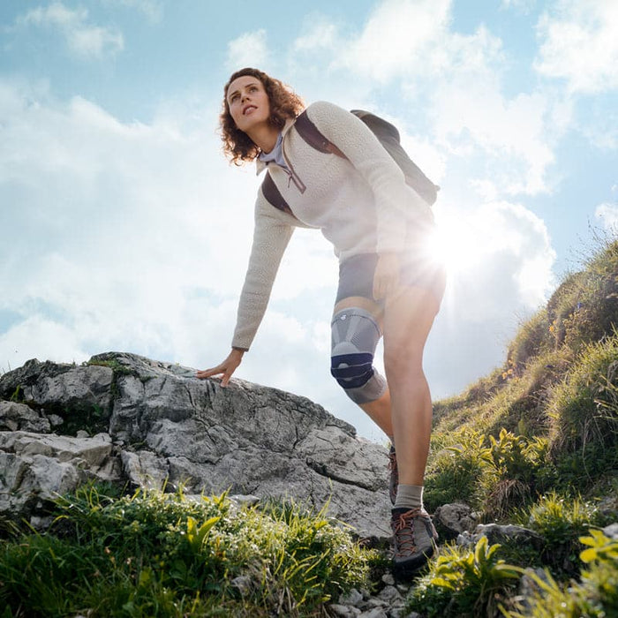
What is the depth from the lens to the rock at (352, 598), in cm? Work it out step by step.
Opposite edges: (339, 599), (363, 599)
Real size across the line of sight ~ 13.3 cm
Size in pixels = 363 - 339 = 24 px
Focal length ~ 530 px
Distance = focal length * real size / size in pixels = 530 * 13.3 / 24 = 293.7 cm
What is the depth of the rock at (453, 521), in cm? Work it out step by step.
Opposite edges: (434, 520), (479, 520)
Real size across the line of sight ~ 33.9 cm
Size in pixels = 479 - 434 = 45 px
Distance = focal length * real size / size in pixels = 530 * 33.9 / 45 = 399.3 cm
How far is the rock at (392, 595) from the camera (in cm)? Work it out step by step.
Opposite edges: (377, 597), (404, 597)
Real size across the line of sight ~ 15.7 cm
Size in pixels = 404 - 377 = 27 px
Distance = focal length * real size / size in pixels = 530 * 15.7 / 27 = 308.2 cm
